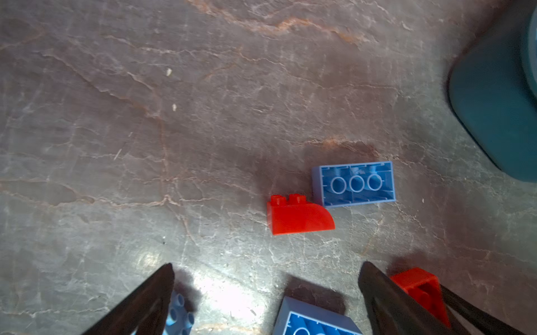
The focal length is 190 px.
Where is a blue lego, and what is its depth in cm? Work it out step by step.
Position in the image: (345, 184)
Edge pixels: (351, 164), (355, 204)
Apparent size = sqrt((355 - 351)^2 + (204 - 164)^2) = 40 px
True size ≈ 3.2 cm
Depth = focal length * true size / apparent size = 190 * 3.2 / 40 = 15.2 cm
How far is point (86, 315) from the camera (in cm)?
14.6
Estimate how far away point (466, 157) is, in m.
0.195
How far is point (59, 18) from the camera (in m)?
0.154
